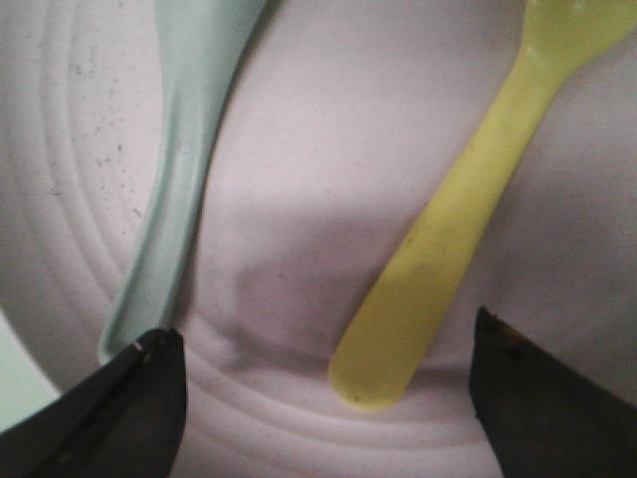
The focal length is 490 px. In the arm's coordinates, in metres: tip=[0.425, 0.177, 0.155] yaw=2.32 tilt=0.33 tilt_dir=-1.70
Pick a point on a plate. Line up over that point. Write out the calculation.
Plate: at (359, 99)
Going straight down, the gripper lands at: (343, 333)
Error right in the image ~ 0.005 m
Error up in the image ~ 0.064 m
Image right, in the arm's axes = (cos(yaw), sin(yaw)) = (cos(2.32), sin(2.32)) = (-0.681, 0.732)
Image up, in the arm's axes = (-sin(yaw), cos(yaw)) = (-0.732, -0.681)
Move = error right * image right + error up * image up = 0.005 * (-0.681, 0.732) + 0.064 * (-0.732, -0.681) = (-0.050, -0.040) m
Target = tip + move = (0.425, 0.177) + (-0.050, -0.040) = (0.375, 0.137) m
Length of the move = sqrt((-0.050)**2 + (-0.040)**2) = 0.064 m
Already lined up (within 0.02 m)? 0.064 >= 0.02, so no
